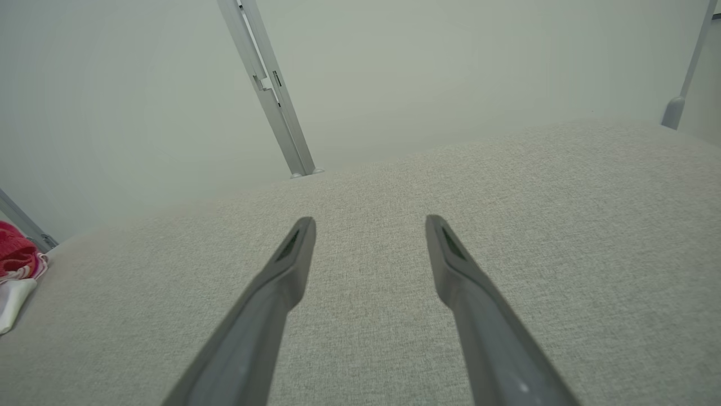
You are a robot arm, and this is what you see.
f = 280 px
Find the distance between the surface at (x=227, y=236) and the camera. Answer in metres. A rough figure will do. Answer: 0.34 m.
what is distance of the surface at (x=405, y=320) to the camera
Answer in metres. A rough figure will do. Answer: 0.20 m.
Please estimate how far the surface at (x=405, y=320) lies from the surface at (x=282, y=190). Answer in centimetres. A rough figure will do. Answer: 28 cm.
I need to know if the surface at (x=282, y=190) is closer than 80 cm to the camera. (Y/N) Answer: Y.
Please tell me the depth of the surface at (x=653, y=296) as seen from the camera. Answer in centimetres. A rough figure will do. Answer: 17 cm.
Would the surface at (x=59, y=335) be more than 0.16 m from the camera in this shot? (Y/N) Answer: Y.
